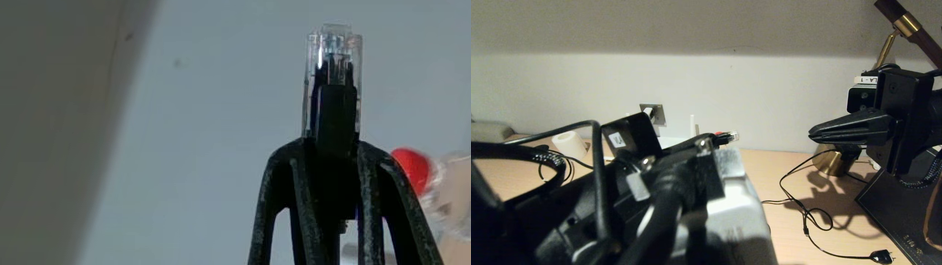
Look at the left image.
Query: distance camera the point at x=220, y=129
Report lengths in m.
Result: 0.563 metres
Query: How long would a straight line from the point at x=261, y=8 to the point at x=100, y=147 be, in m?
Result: 0.193 metres
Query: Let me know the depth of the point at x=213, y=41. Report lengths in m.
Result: 0.550 metres
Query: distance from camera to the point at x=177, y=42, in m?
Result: 0.544 metres
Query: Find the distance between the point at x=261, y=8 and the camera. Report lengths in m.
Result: 0.555 metres
